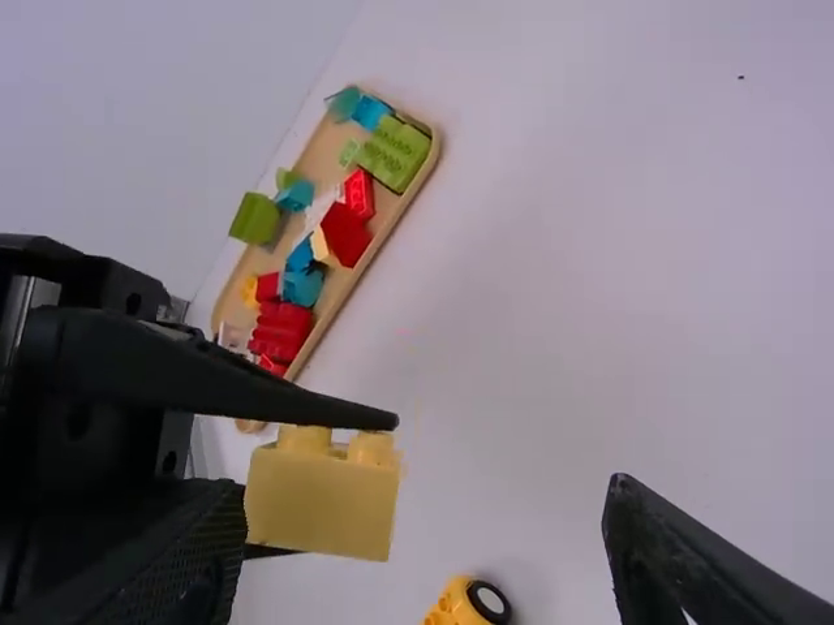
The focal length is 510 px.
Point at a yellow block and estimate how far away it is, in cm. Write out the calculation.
Pixel: (319, 500)
Edge pixels: (247, 481), (396, 499)
Span in the image = sqrt((396 - 247)^2 + (499 - 481)^2) = 150 px
Real span ≈ 3.3 cm
Depth = focal length * real span / span in the image = 510 * 3.3 / 150 = 11.2 cm
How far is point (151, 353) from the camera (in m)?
0.118
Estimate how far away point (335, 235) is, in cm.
49.6
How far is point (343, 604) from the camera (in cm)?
38.0
